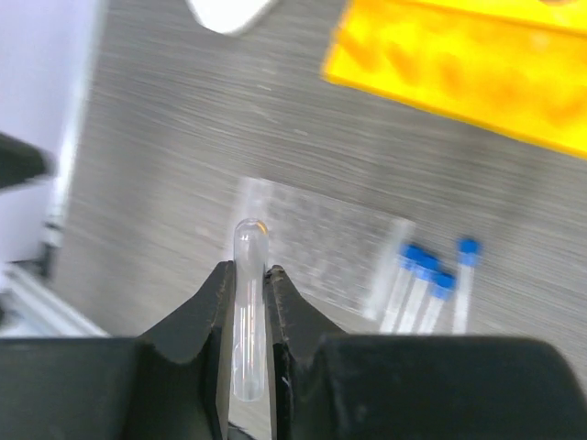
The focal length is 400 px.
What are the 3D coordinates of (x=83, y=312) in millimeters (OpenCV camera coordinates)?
(-264, 116, 475)

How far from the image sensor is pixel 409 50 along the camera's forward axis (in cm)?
29.2

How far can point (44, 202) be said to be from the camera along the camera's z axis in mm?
541

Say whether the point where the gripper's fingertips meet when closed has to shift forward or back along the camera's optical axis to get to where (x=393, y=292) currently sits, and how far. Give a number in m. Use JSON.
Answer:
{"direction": "forward", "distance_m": 0.164}

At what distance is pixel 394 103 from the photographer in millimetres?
311

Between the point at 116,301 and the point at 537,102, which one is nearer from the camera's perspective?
the point at 537,102

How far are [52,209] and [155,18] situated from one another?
11.66 inches

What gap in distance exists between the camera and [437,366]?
0.111 feet

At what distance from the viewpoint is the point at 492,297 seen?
0.943 ft

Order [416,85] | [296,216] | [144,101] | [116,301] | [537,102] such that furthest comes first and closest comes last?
1. [116,301]
2. [144,101]
3. [296,216]
4. [416,85]
5. [537,102]

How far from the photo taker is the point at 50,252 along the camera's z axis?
51.7 centimetres

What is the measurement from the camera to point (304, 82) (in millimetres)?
341

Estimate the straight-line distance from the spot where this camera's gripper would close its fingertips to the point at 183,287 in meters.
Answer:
0.279

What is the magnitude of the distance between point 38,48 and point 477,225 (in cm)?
52.7

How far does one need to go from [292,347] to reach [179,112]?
37.2 centimetres

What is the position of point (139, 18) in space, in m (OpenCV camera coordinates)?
(-0.167, -0.219, 0.418)

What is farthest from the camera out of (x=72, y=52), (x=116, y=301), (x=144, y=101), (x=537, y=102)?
(x=72, y=52)

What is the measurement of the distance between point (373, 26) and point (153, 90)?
0.777ft

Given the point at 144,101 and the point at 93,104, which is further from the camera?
the point at 93,104

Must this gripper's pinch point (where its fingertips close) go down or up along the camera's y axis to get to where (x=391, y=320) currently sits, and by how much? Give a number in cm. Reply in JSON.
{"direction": "down", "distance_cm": 5.8}

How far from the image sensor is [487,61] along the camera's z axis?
272 millimetres

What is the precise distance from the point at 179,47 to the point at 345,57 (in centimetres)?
18.5

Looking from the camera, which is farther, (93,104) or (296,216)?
(93,104)

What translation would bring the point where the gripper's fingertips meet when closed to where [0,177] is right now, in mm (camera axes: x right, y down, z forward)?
(-116, -39, 20)

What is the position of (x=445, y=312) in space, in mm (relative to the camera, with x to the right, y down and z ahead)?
(110, 67, 298)

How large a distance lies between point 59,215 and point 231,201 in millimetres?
281

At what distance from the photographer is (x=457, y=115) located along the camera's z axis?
28.2 cm
